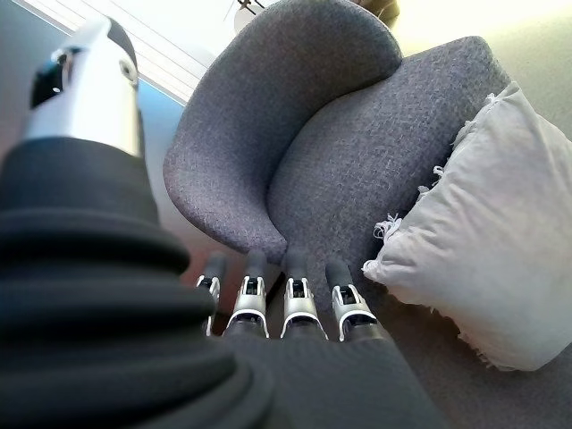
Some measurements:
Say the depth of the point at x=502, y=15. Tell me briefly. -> Approximately 773 millimetres.
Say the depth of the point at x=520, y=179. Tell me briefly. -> Approximately 367 millimetres.
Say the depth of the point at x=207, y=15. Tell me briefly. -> Approximately 1515 millimetres.
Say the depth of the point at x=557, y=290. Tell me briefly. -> Approximately 378 millimetres.
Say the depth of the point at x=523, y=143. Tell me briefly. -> Approximately 366 millimetres.
